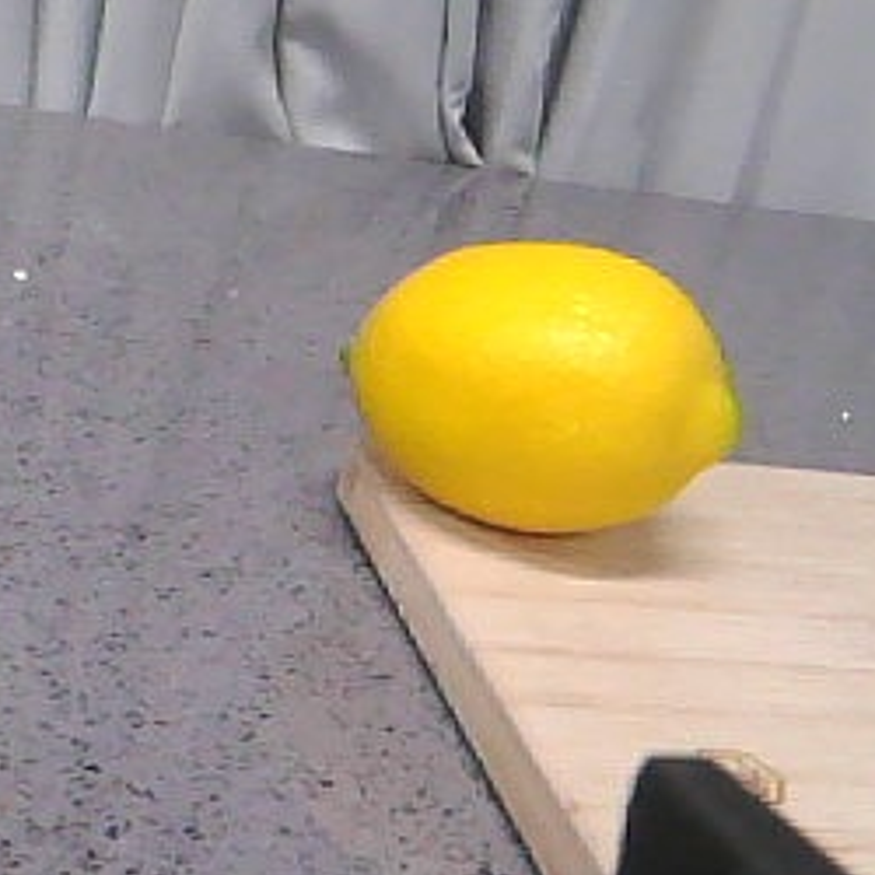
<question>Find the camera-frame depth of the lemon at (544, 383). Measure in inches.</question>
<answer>14.6 in.</answer>
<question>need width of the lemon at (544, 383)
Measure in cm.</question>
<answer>7.8 cm.</answer>
